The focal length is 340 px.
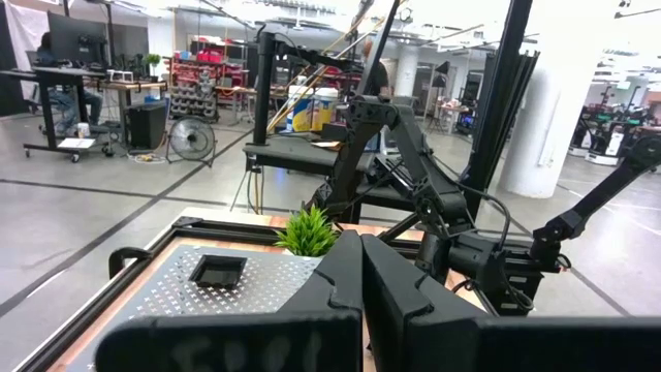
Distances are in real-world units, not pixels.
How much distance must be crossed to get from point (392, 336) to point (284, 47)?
104.6cm

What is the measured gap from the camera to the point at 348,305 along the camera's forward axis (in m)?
0.061

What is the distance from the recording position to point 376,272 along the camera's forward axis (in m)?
0.081

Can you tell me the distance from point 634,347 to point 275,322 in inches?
1.60

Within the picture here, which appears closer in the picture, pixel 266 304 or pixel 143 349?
pixel 143 349

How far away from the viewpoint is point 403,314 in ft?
0.206

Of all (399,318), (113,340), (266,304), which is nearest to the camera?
(113,340)

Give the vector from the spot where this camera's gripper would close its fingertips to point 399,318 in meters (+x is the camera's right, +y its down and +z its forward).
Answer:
(0.003, 0.006, -0.044)

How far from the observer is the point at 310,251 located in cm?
58.8

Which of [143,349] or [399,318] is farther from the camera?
[399,318]

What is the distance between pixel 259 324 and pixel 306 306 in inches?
0.99

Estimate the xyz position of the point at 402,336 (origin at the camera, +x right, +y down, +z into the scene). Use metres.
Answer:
(0.013, 0.028, 0.064)

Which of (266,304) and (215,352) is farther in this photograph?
(266,304)

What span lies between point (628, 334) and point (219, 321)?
1.79 inches

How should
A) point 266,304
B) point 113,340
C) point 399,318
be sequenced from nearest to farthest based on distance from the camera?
point 113,340 < point 399,318 < point 266,304

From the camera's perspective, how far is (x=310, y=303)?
6.2 centimetres

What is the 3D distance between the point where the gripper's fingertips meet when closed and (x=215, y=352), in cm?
7.7

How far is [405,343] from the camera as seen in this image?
62 mm

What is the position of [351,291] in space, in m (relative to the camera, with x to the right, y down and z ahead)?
(0.004, 0.021, 0.067)

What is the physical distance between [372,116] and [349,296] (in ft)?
1.909

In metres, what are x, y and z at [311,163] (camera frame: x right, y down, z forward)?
(-0.068, -0.079, 1.035)

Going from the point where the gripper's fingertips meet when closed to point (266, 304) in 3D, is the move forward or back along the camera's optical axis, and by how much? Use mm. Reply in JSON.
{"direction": "forward", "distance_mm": 337}

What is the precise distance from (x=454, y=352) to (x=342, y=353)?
1.7 cm

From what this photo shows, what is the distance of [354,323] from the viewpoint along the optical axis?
1.41 inches

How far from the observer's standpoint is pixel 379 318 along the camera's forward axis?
79mm

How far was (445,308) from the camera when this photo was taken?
0.200 feet
